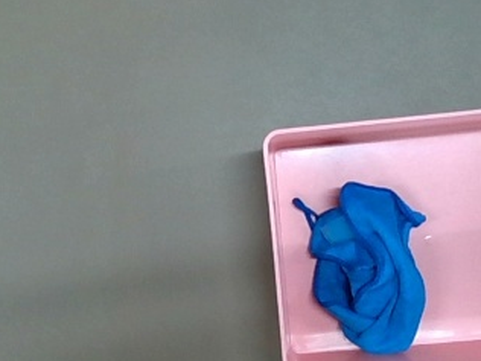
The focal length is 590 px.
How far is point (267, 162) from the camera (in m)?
0.509
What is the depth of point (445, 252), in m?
0.602
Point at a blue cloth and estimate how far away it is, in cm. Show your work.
Location: (369, 282)
Opposite edges: (354, 183), (390, 351)
Apparent size = √((390 − 354)² + (351 − 183)²) = 172 px
Physical size ≈ 17.3 cm
Distance from the camera = focal length × physical size ÷ apparent size = 590 × 17.3 ÷ 172 = 59.3 cm
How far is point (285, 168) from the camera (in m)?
0.602
